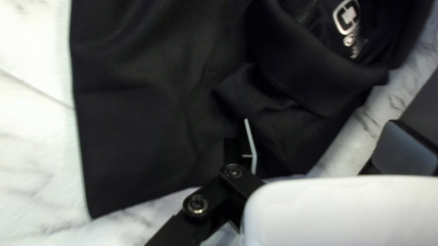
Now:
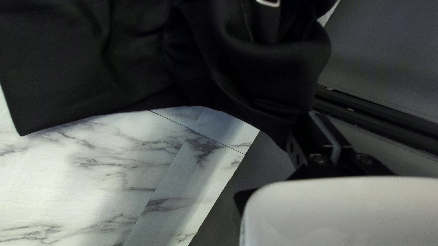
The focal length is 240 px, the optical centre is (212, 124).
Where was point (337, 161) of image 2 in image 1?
on the gripper
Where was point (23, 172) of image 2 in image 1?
out of view
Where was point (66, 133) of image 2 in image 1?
[126, 211]
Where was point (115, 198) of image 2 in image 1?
out of view
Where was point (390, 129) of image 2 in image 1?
out of view
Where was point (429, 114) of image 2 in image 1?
out of view
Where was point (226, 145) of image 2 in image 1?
hidden
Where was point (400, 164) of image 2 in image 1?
out of view
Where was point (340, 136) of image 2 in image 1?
on the gripper
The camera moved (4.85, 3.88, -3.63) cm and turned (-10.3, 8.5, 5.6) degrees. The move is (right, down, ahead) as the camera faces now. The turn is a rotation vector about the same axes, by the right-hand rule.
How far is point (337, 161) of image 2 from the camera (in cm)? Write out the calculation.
Same point in image 1: it moves with the camera, so can't triangulate
Depth ~ 11.9 cm
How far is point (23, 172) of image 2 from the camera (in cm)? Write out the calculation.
Same point in image 1: out of view, so can't triangulate
Depth ~ 23.9 cm
